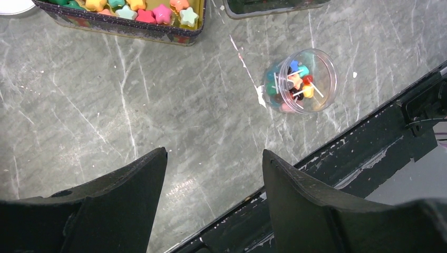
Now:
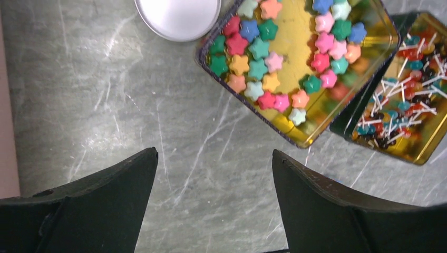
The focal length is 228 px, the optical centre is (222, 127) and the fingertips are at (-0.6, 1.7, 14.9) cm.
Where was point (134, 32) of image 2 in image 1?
out of view
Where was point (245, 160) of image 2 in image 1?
[175, 89]
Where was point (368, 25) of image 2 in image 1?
out of view
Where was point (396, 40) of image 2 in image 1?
out of view
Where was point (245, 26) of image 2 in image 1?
out of view
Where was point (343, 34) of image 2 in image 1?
out of view
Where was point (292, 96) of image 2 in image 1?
[169, 1]
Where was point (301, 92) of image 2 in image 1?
out of view
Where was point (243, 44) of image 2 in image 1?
out of view
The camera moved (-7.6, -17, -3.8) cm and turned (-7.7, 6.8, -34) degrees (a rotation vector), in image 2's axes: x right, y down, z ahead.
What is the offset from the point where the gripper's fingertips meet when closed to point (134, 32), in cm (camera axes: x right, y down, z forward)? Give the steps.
Match in image 1: out of view, so can't triangulate
Estimated depth: about 23.1 cm
Right of the camera: about -9.0 cm
Down from the camera: about -9.8 cm
From the fingertips = (right, down, depth) - fingertips = (-9.0, -9.8, 23.1) - (-0.6, 1.7, 14.9) = (-8.4, -11.5, 8.2) cm
Between the fingers? no
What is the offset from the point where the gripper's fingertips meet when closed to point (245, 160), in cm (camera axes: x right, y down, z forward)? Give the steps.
Match in image 1: (175, 89)
Lens distortion: small
Without the rotation = (175, 89) rotated by (7.7, -6.8, 34) degrees = (186, 27)
Disparity in y = 27 - 160 = -133 px
Pixels from centre = 27 - 127 = -100 px
Depth = (focal length * move down - pixels from centre * move ahead) / disparity = (228 * (-17) - (-100) * (-3.8)) / (-133) = (-3876 - 380) / (-133) = -4256 / (-133) = 32.0 cm
Right of the camera = (x - centre x) * depth / focal length = (245 - 222) * 32.0 / 228 = 3.2 cm
Down from the camera = (y - centre y) * depth / focal length = (160 - 127) * 32.0 / 228 = 4.6 cm
From the fingertips = (right, down, depth) - fingertips = (3.2, 4.6, 32.0) - (-0.6, 1.7, 14.9) = (3.8, 2.9, 17.1) cm
Between the fingers? no
